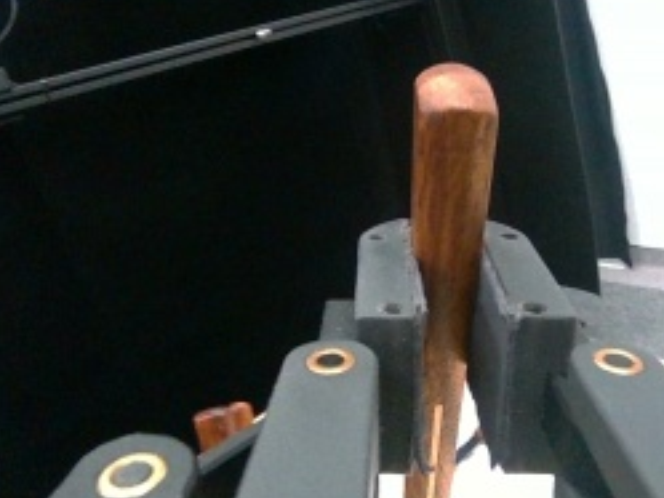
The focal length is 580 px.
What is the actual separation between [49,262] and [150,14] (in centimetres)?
53.9

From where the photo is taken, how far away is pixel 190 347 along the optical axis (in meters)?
1.31

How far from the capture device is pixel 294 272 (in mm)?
1425

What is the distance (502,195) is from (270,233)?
2.229 feet

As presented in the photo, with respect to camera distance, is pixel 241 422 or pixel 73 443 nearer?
pixel 241 422

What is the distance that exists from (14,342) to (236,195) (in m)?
0.51

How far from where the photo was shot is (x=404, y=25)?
1457mm

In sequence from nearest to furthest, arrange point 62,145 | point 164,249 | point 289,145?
point 62,145, point 164,249, point 289,145

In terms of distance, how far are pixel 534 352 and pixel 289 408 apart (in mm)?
34

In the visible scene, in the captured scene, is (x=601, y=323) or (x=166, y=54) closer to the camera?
(x=166, y=54)

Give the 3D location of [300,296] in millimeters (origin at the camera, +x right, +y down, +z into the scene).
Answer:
(-74, 117, 1439)

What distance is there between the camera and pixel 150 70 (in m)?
1.16

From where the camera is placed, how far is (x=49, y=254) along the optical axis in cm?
116.7

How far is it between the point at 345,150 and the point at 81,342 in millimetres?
736

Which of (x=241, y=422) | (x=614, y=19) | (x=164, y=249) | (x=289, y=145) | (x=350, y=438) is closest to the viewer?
(x=350, y=438)

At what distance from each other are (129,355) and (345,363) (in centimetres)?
126.2

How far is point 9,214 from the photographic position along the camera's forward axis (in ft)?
3.69

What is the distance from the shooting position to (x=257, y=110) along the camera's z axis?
134.1 cm

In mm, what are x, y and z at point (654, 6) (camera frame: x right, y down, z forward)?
(881, -664, 1485)

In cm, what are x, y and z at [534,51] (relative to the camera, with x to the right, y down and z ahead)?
(49.6, -48.3, 136.4)

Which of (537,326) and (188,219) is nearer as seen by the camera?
(537,326)

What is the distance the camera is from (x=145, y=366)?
1.26m

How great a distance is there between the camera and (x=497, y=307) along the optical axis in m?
0.08
